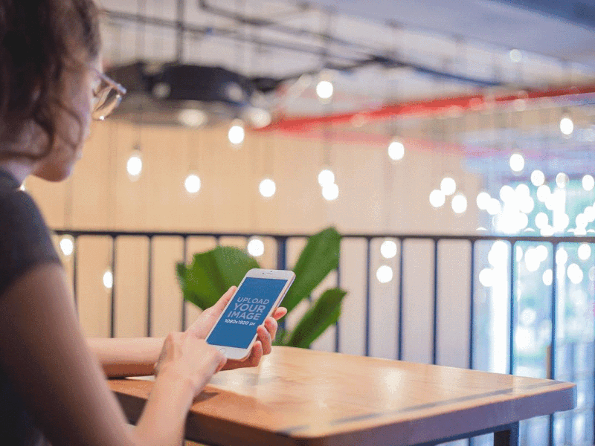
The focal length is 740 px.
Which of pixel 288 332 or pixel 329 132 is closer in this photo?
pixel 288 332

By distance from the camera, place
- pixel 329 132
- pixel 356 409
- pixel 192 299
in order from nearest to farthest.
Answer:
pixel 356 409 < pixel 192 299 < pixel 329 132

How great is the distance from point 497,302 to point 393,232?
3290mm

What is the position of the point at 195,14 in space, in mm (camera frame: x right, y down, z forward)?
(-876, -1801, 6363)

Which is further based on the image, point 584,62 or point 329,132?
point 329,132

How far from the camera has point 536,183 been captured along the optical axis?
8.60 meters

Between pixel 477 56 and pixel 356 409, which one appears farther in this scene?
pixel 477 56

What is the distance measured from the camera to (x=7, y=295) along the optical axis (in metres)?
0.77

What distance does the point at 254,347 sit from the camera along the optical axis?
1.24 m

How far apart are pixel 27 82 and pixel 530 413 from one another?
86 centimetres

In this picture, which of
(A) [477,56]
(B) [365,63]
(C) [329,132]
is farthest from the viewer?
(C) [329,132]

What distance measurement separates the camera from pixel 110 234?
2568mm

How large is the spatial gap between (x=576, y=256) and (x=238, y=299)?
12.5 metres

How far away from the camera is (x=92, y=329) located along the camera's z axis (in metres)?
8.59

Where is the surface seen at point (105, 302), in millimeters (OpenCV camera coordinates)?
(-2228, 930, 8578)

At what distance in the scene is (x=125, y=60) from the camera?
27.0 feet

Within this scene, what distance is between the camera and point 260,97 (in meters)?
4.30

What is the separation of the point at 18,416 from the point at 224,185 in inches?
343

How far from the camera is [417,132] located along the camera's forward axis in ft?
38.2

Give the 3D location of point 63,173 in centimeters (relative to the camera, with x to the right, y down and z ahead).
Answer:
(-31, -6, 96)

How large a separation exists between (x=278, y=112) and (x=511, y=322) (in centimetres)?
721

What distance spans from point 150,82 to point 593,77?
6.46 meters

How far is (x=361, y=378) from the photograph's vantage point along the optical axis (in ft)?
4.13
